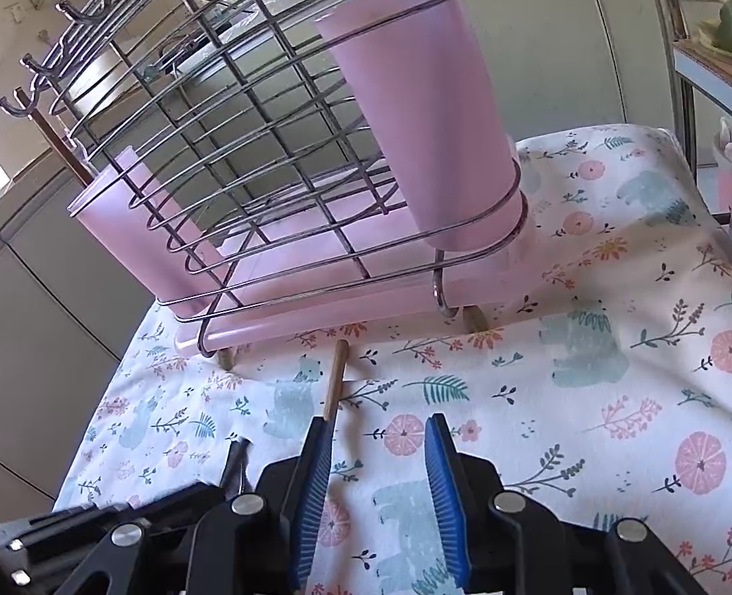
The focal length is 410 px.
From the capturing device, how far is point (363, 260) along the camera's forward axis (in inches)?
8.74

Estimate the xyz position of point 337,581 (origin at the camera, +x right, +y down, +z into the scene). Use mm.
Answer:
(-13, 118, 141)

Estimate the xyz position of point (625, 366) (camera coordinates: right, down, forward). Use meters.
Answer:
(0.113, 0.028, 0.150)

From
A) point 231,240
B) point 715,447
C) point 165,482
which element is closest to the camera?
point 715,447

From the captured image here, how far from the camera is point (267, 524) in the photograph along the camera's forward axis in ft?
0.23

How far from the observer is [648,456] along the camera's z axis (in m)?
0.12

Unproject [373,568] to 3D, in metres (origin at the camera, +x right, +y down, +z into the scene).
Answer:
(0.002, 0.110, 0.140)

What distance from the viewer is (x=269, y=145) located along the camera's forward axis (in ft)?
3.76

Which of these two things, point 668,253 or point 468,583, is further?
point 668,253

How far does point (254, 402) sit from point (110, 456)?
0.529 ft

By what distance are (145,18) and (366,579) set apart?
2.10m

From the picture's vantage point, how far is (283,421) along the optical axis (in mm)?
223

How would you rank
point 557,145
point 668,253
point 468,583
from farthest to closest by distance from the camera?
point 557,145, point 668,253, point 468,583

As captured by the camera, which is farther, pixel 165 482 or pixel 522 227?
pixel 165 482

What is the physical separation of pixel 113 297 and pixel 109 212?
73.0cm

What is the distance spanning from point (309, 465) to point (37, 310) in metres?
0.86

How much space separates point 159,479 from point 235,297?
0.453ft

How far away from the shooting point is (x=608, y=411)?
14.0 centimetres

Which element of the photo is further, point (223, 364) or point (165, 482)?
point (223, 364)

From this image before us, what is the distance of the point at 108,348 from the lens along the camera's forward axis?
0.78 meters

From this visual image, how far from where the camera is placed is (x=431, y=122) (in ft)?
0.48

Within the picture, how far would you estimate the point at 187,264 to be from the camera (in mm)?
254

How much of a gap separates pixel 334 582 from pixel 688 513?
14.2cm
